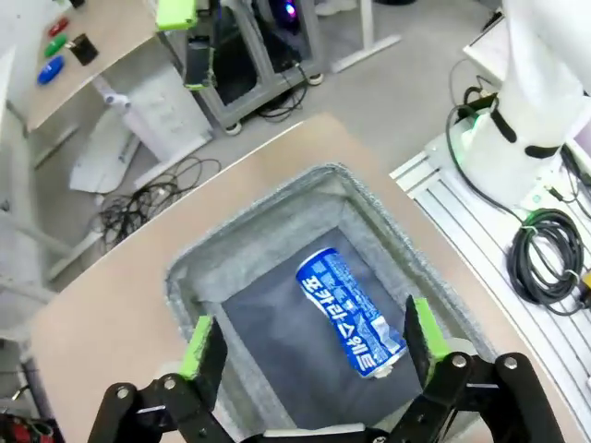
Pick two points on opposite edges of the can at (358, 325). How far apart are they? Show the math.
Actual span ~ 13.5 cm
Edge pixels: (307, 257), (391, 370)
Span in pixels = sqrt((391 - 307)**2 + (370 - 257)**2) = 141 px
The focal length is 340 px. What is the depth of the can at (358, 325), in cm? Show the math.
Depth = focal length * actual span / span in pixels = 340 * 13.5 / 141 = 32.6 cm
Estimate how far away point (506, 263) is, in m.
0.46
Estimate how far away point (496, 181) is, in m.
0.45
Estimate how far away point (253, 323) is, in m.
0.36
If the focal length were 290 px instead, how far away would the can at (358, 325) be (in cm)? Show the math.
Depth = focal length * actual span / span in pixels = 290 * 13.5 / 141 = 27.8 cm
